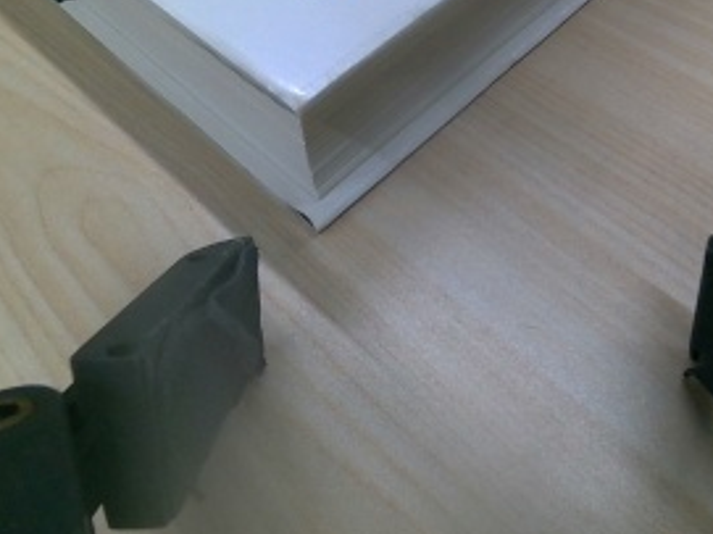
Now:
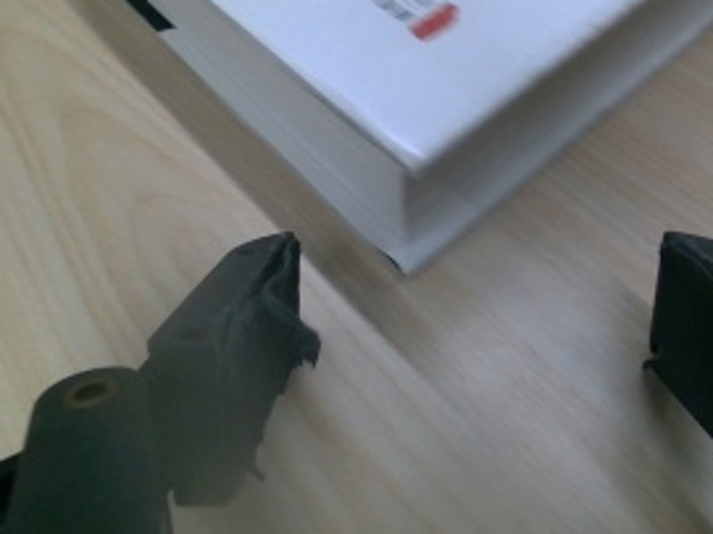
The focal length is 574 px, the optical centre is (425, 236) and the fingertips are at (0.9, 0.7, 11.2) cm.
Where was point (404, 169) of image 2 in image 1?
[294, 115]
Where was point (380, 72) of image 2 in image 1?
[266, 20]
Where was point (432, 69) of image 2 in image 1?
[318, 15]
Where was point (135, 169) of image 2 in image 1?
[39, 143]
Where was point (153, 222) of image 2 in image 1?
[60, 194]
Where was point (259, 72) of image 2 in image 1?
[154, 31]
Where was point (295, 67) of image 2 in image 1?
[182, 18]
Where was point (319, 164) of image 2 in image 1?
[226, 125]
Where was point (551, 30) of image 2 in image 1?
out of view
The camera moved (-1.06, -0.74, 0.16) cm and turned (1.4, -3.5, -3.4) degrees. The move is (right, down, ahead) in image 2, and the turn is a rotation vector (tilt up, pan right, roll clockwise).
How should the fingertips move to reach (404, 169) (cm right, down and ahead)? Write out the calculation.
Match in image 1: (294, 115)
Lens distortion: small
Without the rotation = (294, 115) rotated by (-1.4, 3.5, 3.4) degrees = (338, 124)
Parallax in x = 338 - 404 = -66 px
Pixels from centre = 338 - 425 = -87 px
Depth = (focal length × move right - pixels from centre × move ahead) / parallax = (574 × (-1.06) - (-87) × 0.16) / (-66) = (-608.44 - (-13.92)) / (-66) = -594.52 / (-66) = 9.0 cm
Right of the camera = (x - centre x) × depth / focal length = (404 - 425) × 9.0 / 574 = -0.3 cm
Down from the camera = (y - centre y) × depth / focal length = (169 - 236) × 9.0 / 574 = -1.1 cm
Offset = (right, down, depth) - fingertips = (-0.3, -1.1, 9.0) - (0.9, 0.7, 11.2) = (-1.2, -1.8, -2.2) cm
Would closing now pinch that exact spot? no
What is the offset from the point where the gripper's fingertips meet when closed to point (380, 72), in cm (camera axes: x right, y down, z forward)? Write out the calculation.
Match in image 1: (266, 20)
Lens distortion: small
Without the rotation = (266, 20) rotated by (-1.4, 3.5, 3.4) degrees = (317, 31)
Parallax in x = 317 - 380 = -63 px
Pixels from centre = 317 - 425 = -108 px
Depth = (focal length × move right - pixels from centre × move ahead) / parallax = (574 × (-1.06) - (-108) × 0.16) / (-63) = (-608.44 - (-17.28)) / (-63) = -591.16 / (-63) = 9.4 cm
Right of the camera = (x - centre x) × depth / focal length = (380 - 425) × 9.4 / 574 = -0.7 cm
Down from the camera = (y - centre y) × depth / focal length = (72 - 236) × 9.4 / 574 = -2.7 cm
Offset = (right, down, depth) - fingertips = (-0.7, -2.7, 9.4) - (0.9, 0.7, 11.2) = (-1.6, -3.4, -1.8) cm
Would closing now pinch that exact spot? no
